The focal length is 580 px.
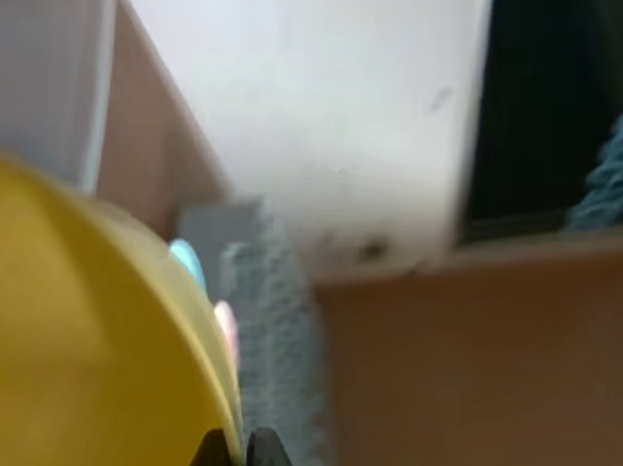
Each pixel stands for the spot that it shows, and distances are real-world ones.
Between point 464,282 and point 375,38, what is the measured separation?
2.342ft

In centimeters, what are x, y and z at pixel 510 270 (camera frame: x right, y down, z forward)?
(41.7, 8.1, 127.6)

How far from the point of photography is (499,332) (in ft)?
3.960

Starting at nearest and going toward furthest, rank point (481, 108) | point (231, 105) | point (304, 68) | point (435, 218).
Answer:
point (304, 68) < point (231, 105) < point (481, 108) < point (435, 218)

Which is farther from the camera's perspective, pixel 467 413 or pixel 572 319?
pixel 572 319

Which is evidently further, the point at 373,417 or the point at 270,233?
the point at 373,417

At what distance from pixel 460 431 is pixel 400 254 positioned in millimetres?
361

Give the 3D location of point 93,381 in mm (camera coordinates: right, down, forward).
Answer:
(-50, 34, 126)

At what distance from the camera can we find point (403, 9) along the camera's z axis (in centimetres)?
65.9

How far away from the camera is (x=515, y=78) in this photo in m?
0.828

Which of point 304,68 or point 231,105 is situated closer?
point 304,68

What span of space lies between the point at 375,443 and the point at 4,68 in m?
0.997

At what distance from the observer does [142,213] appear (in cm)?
57.7

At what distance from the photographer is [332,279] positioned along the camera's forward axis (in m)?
1.304

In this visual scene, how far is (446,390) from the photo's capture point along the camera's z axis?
1154mm

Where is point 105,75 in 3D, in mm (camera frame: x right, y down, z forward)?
(-103, -79, 282)

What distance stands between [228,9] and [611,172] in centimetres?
74.3

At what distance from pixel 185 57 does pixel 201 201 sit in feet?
0.628

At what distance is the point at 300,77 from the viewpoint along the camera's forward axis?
2.428 feet

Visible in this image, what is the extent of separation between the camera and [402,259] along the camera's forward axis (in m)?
1.239

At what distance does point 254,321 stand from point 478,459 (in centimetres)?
67.4

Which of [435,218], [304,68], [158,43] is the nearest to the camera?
[158,43]

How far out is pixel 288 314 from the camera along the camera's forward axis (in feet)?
2.682
